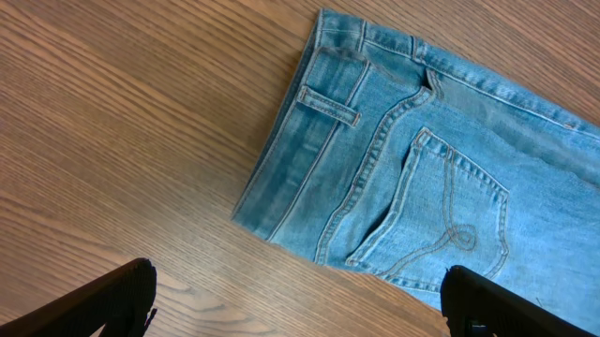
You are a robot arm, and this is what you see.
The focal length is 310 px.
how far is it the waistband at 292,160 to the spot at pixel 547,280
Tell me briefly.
Close to 11.0 in.
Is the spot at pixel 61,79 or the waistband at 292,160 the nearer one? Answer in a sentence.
The waistband at 292,160 is closer.
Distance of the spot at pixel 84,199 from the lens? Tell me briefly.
11.6 in or so.
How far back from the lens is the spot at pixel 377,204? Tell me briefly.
Estimated at 9.4 in.
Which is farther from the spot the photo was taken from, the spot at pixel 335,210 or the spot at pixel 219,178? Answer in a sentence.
The more distant is the spot at pixel 219,178.
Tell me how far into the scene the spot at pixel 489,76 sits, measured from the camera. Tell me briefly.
About 10.4 in.
